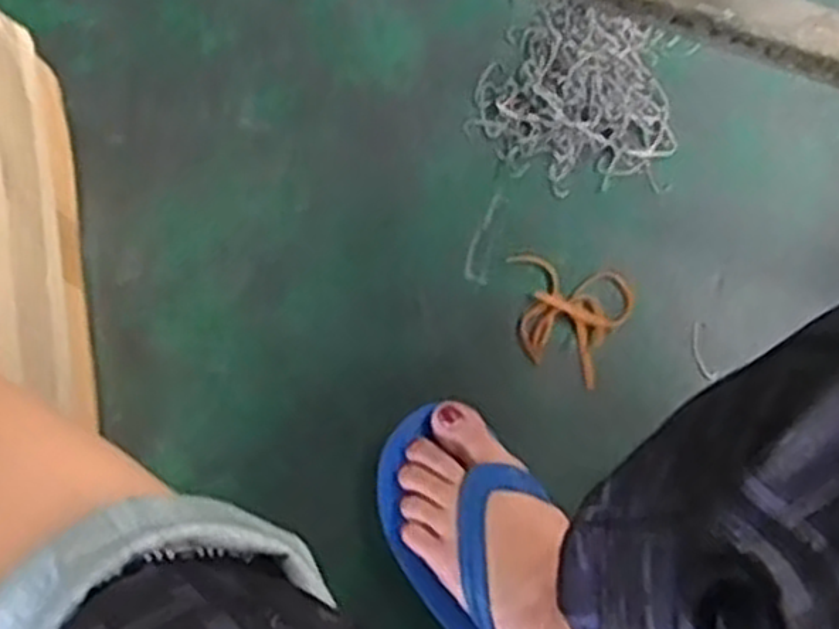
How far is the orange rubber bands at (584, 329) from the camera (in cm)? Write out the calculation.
Opposite edges: (509, 257), (593, 389)
Real size ≈ 10.6 cm
Size in the image = sqrt((593 - 509)^2 + (389 - 257)^2) = 156 px
Focal length ≈ 1010 px
Distance = focal length * real size / size in the image = 1010 * 10.6 / 156 = 68.6 cm
